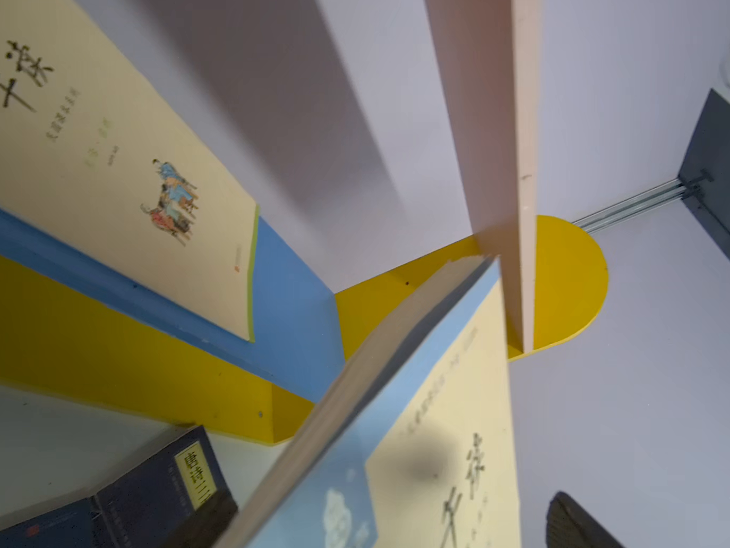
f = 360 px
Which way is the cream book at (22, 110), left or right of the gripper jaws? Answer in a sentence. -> The cream book at (22, 110) lies to the gripper's left.
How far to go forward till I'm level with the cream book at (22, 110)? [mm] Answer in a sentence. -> Along where the gripper points, the separation between its tips and the cream book at (22, 110) is 160 millimetres.
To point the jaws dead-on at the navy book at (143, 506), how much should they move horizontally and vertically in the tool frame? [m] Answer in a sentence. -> The in-plane displacement from the gripper axis to the navy book at (143, 506) amounts to 0.232 metres to the left and 0.220 metres down.
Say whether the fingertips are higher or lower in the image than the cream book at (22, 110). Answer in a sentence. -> In the image, the fingertips appear lower than the cream book at (22, 110).
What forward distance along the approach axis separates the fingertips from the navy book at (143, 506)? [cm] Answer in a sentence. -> In the pointing direction, the distance still to close between the jaws and the navy book at (143, 506) is 15.4 centimetres.
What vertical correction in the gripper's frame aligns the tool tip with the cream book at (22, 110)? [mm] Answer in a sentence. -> For the arm to point straight at the cream book at (22, 110), its up/down shift in the tool frame is 88 millimetres up.
